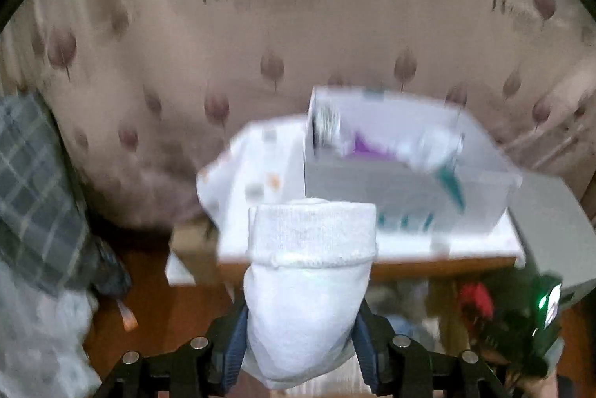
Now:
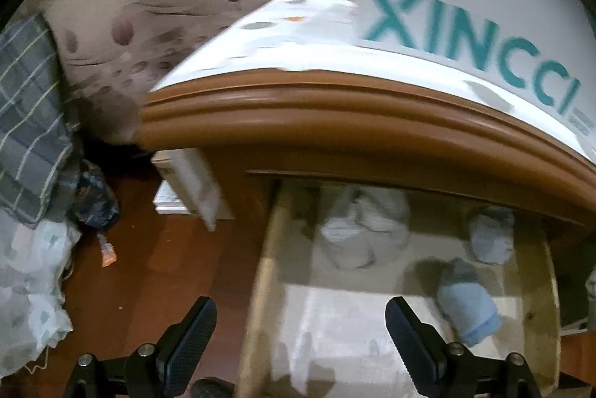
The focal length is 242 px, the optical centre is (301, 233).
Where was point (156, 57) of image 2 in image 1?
[160, 161]
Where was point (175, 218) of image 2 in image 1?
[184, 288]
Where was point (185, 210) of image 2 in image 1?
[193, 282]
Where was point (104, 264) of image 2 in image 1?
[126, 328]
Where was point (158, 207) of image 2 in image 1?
[170, 280]
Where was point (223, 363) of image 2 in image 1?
[242, 395]
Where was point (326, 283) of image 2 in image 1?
hidden
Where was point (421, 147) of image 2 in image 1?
moved
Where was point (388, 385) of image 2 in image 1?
[352, 384]
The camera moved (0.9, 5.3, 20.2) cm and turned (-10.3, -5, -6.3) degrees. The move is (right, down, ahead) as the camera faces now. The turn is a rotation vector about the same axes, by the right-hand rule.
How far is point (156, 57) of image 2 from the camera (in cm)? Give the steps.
Same point in image 1: (160, 161)
Lens distortion: too large to triangulate
Depth ≈ 36.1 cm
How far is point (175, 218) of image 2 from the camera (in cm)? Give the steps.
Same point in image 1: (184, 288)
Lens distortion: too large to triangulate
Depth ≈ 65.5 cm
